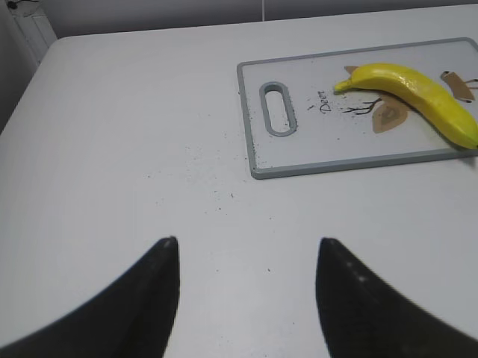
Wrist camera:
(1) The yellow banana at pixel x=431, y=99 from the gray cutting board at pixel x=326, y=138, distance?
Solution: 13.2 cm.
